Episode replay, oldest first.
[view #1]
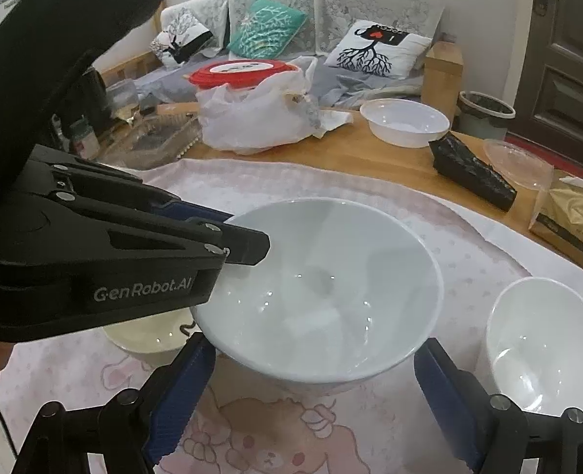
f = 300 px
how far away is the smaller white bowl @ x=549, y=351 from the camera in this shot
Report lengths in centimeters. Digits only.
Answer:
16.1
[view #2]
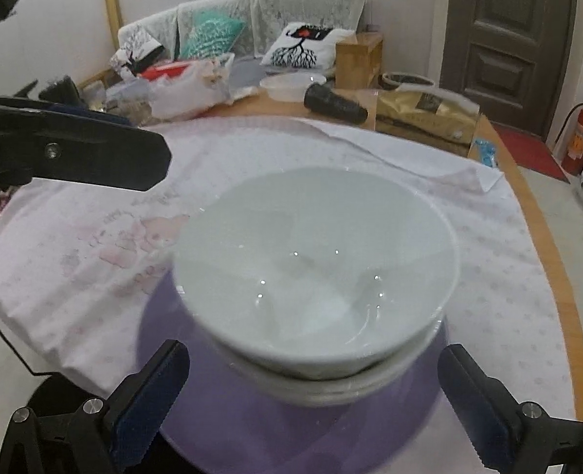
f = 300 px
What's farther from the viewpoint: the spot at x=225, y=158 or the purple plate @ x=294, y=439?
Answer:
spot at x=225, y=158
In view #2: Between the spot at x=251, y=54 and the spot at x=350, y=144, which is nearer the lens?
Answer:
spot at x=350, y=144
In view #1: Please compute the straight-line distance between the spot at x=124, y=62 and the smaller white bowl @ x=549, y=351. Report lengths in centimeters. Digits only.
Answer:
231.5
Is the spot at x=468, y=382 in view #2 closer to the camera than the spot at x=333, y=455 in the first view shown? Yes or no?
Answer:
Yes
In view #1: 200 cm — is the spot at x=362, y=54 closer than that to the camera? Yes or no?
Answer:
Yes
